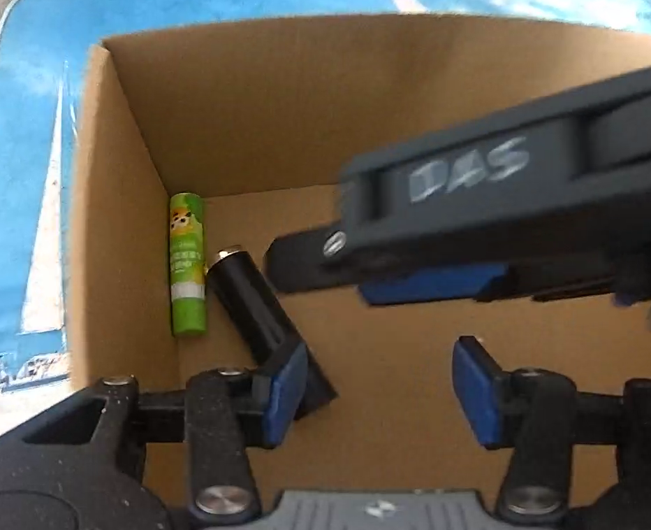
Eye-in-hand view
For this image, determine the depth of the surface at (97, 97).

Roughly 5.7in from the viewpoint.

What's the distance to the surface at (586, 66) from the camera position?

Estimated at 8.0in.

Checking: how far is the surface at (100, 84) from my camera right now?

Roughly 5.7in.

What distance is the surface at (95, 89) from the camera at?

Somewhere near 5.7in.

